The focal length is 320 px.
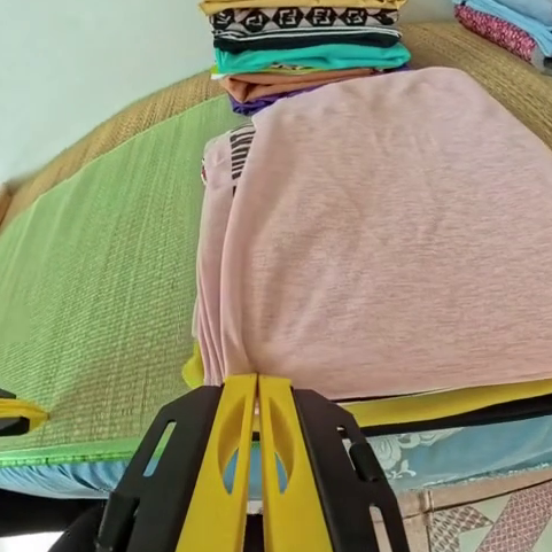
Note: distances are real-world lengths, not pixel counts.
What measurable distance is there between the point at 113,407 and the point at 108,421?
0.055 ft

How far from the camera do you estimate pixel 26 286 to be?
599mm

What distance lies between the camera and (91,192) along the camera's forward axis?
2.371 ft

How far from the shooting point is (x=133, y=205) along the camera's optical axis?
1.925 ft

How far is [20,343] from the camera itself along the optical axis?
488mm

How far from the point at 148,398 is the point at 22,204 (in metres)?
1.082

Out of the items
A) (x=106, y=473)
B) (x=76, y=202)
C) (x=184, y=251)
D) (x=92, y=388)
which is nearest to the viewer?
(x=106, y=473)

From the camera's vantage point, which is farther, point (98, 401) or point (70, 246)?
point (70, 246)

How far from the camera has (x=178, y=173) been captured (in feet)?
1.959

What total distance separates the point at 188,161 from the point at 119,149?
33.6 centimetres

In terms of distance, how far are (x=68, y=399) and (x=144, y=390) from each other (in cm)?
13.2

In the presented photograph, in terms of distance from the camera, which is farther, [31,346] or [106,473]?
[31,346]

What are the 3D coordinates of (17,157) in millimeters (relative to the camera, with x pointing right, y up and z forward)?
(-966, 551, 1031)

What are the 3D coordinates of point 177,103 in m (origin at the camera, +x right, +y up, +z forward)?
(-0.258, 0.498, 0.857)

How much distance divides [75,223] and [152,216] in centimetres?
27.0

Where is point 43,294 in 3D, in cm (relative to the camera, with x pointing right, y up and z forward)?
(-45.1, -0.4, 54.4)

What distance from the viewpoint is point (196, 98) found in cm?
83.0

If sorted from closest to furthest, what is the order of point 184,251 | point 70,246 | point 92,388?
point 92,388 < point 184,251 < point 70,246

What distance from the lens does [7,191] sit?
106.1 cm

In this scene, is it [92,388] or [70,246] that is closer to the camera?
[92,388]

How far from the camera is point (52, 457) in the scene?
0.294 metres

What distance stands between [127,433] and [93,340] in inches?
6.60

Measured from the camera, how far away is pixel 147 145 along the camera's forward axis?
2.462 ft
